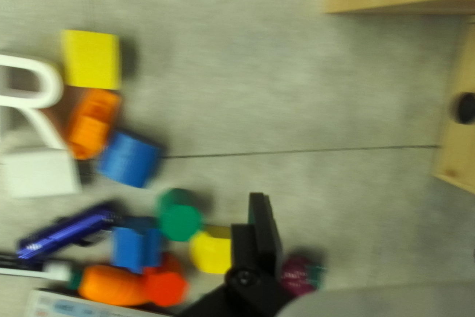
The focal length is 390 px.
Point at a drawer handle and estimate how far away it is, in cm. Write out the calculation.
Position in the image: (473, 106)
Endpoints: (473, 92), (473, 123)
Span in the image = 123 - 92 = 31 px
Real span ≈ 2.8 cm
Distance = focal length · real span / span in the image = 390 · 2.8 / 31 = 35.2 cm
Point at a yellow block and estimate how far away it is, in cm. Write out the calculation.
Position in the image: (90, 47)
Endpoints: (64, 58), (119, 61)
Span in the image = √((119 - 64)² + (61 - 58)²) = 55 px
Real span ≈ 3.9 cm
Distance = focal length · real span / span in the image = 390 · 3.9 / 55 = 27.7 cm
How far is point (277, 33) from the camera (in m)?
0.35
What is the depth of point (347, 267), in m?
0.47
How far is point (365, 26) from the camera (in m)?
0.37
